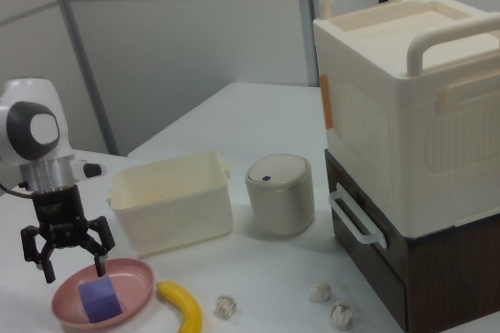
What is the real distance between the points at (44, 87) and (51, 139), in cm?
9.6
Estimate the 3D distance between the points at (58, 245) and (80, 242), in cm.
4.2
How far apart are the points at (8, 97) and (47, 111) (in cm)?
5.7
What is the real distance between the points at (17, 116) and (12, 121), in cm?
1.1
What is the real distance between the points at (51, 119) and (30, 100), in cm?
3.9
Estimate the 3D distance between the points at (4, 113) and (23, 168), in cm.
13.4
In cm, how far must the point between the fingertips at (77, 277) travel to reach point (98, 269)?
4.9
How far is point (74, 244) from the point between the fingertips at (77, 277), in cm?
6.7
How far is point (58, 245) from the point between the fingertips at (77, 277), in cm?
6.8
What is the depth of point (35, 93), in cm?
91.2
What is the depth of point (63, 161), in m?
0.958
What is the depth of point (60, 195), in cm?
96.5
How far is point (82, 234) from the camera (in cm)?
100.4
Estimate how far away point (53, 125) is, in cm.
90.7
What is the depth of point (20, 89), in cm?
89.8
